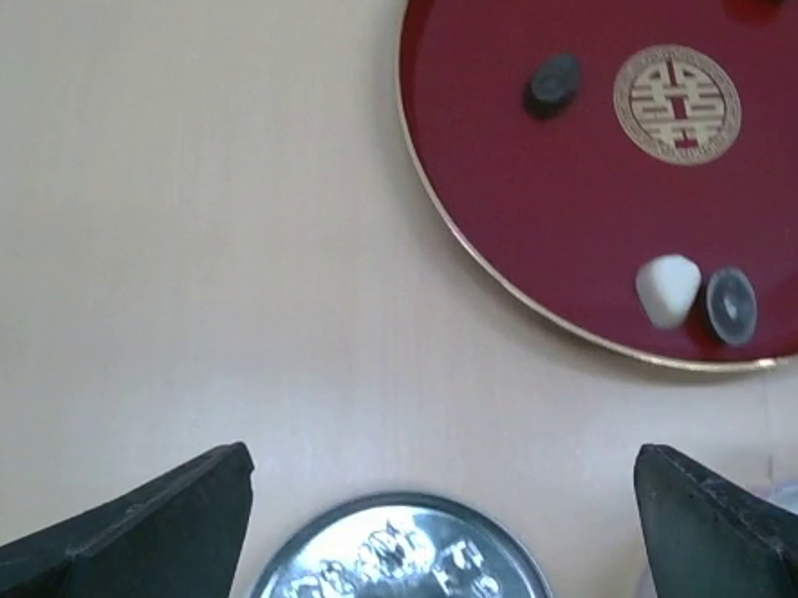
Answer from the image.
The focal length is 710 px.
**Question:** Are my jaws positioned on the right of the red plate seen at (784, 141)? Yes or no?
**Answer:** No.

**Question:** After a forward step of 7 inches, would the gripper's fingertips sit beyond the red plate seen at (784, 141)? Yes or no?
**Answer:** No.

